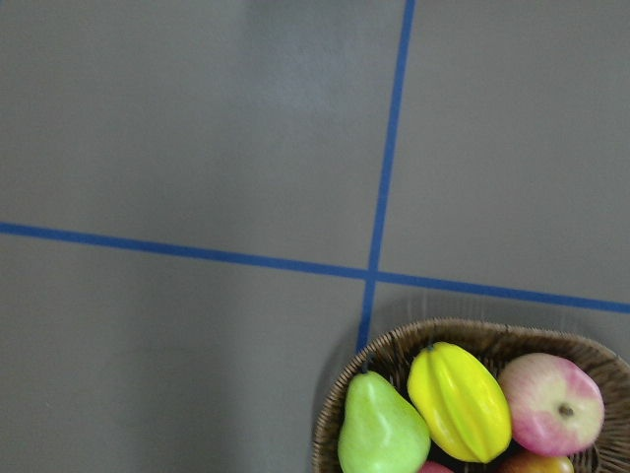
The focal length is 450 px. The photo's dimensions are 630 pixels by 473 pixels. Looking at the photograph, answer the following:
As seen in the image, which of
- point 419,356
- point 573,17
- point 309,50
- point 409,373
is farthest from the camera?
point 573,17

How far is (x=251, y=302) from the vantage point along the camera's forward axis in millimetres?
422

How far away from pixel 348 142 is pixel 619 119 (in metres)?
0.29

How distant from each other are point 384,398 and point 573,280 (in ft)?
0.77

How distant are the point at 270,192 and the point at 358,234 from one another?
0.09 m

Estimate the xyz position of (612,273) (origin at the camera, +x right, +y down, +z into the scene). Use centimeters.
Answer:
(29.9, 3.9, 45.6)

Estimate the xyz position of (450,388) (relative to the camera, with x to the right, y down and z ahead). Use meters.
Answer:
(0.109, 0.124, 0.367)

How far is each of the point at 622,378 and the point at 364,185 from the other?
292 millimetres

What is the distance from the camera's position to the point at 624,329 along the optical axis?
1.481 ft

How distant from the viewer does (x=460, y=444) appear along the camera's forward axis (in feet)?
1.19

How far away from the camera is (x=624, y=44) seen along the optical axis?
1.584 feet

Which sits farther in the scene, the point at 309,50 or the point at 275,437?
the point at 309,50

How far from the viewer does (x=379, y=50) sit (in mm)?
457

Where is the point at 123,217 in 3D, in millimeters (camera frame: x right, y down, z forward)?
(-177, -16, 419)

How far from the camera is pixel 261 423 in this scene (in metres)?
0.41

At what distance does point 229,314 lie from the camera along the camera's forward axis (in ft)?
1.37

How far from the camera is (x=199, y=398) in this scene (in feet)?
1.34

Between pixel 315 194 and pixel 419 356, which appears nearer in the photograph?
pixel 419 356

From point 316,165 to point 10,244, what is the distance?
288 mm

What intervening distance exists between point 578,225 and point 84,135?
1.606ft

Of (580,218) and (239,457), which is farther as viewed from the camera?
(580,218)

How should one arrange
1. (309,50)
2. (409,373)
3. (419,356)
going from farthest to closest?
(309,50) > (409,373) > (419,356)

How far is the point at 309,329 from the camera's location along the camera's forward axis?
0.42 metres
